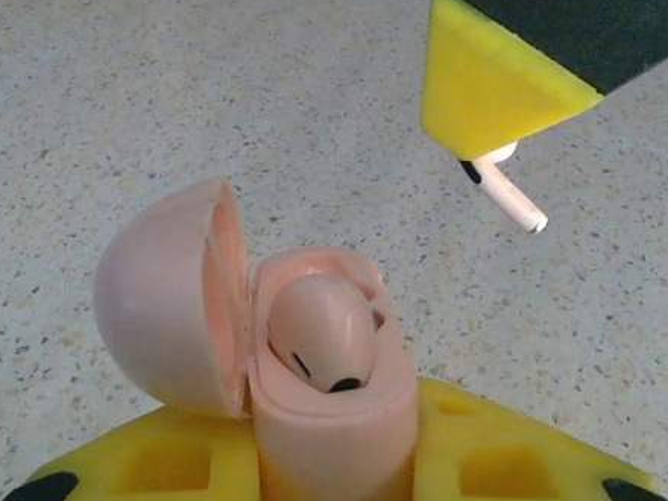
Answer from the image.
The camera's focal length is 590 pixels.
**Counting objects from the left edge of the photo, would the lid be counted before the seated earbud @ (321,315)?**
yes

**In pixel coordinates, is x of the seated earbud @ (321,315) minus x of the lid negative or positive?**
positive

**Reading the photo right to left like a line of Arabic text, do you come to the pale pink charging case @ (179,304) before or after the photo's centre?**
after

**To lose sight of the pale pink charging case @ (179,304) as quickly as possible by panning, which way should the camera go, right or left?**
right

